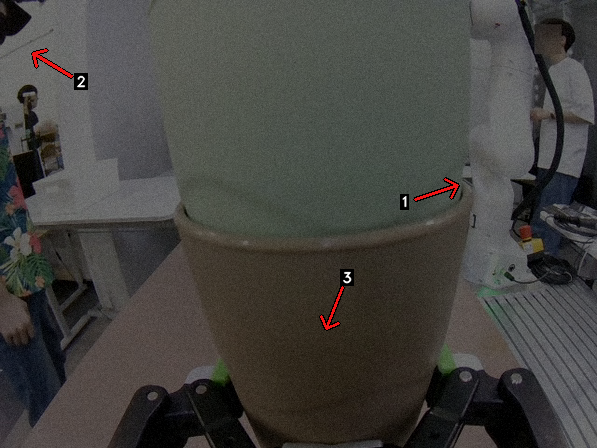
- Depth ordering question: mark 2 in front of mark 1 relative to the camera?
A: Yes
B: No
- B
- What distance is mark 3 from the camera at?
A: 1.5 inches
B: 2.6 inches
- B
